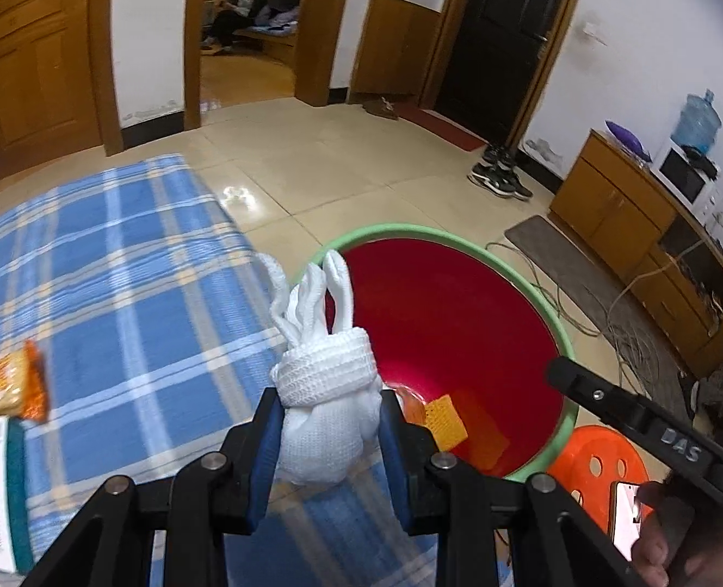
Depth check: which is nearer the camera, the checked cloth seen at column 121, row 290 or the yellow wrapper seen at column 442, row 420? The checked cloth is in front.
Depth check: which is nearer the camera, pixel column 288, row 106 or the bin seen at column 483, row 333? The bin seen at column 483, row 333 is in front.
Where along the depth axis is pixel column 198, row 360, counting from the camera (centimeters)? It's about 16.8cm away.
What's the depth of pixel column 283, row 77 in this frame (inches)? Depth: 95.4in.
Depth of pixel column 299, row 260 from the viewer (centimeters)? I'd estimate 102.4cm.
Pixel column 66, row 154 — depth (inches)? Maybe 46.3in.
